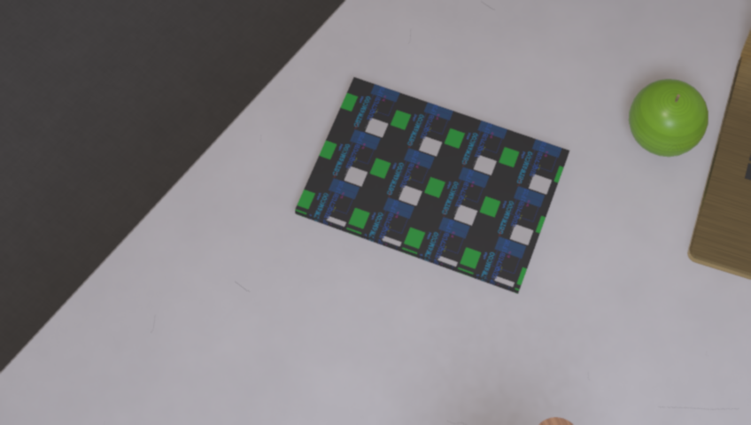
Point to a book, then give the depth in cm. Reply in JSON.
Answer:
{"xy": [434, 184], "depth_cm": 119.0}

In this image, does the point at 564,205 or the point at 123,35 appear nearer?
the point at 564,205

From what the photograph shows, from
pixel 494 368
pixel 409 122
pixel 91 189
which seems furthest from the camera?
pixel 91 189

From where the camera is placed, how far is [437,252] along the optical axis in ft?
3.820

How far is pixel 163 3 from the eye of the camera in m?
2.006

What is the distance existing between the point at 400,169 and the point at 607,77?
0.223 meters

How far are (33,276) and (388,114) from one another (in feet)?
2.644

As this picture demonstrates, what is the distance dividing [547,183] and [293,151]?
0.773ft

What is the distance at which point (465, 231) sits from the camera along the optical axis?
117.3cm

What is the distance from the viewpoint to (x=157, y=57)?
196.9 cm

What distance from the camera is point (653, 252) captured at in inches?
46.31

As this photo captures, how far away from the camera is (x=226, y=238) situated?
1180 mm

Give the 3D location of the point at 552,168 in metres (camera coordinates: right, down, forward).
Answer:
(0.162, -0.040, 1.197)

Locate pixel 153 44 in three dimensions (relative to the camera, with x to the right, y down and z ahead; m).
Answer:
(-0.335, -0.253, 1.977)

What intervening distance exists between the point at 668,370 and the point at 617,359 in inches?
1.74

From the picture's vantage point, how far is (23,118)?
1.928 meters

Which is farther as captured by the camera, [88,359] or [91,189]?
[91,189]

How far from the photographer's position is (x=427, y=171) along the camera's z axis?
1.196m
